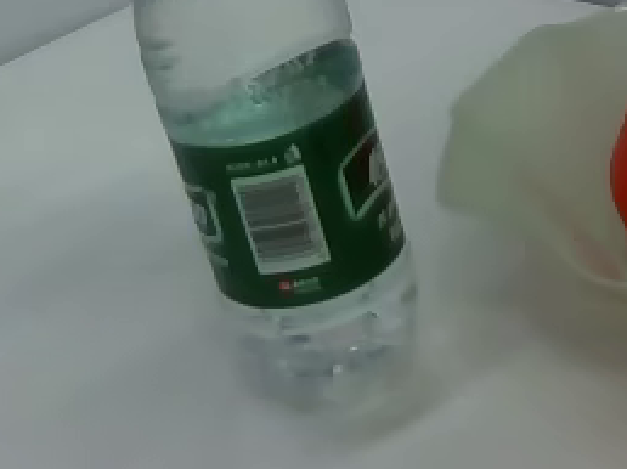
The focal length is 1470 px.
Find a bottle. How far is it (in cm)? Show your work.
Pixel: (239, 1)
Edges: (160, 111), (358, 61)
Size in pixels = sqrt((358 - 160)^2 + (111 - 61)^2) = 204 px
Real size ≈ 5.9 cm
Distance = focal length * real size / size in pixels = 1470 * 5.9 / 204 = 42.5 cm
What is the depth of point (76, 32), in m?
0.918
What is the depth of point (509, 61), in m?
0.521
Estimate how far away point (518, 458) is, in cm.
41.3
